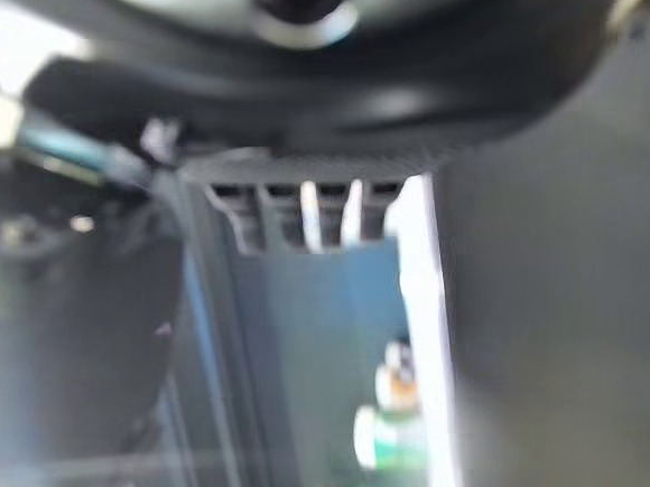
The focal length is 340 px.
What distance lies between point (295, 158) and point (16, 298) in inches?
2.29

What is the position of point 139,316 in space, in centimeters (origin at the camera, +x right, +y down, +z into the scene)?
(-4.2, 1.6, 7.7)

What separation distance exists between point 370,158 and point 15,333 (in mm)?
76

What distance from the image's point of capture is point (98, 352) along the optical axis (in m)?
0.073

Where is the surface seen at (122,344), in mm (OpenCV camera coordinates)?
(-45, 23, 76)

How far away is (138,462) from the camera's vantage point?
0.295ft

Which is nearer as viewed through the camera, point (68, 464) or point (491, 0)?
point (491, 0)

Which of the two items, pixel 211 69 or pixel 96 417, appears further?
pixel 96 417

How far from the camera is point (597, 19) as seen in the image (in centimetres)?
4.8

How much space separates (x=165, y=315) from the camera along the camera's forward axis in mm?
83

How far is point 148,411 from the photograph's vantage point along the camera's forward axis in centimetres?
8.8

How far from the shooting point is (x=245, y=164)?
0.068m

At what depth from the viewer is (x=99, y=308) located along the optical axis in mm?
70

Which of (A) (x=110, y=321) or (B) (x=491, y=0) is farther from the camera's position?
(A) (x=110, y=321)

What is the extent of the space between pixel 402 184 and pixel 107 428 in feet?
0.322

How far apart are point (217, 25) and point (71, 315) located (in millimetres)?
61

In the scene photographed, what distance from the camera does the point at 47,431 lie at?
7.3 cm
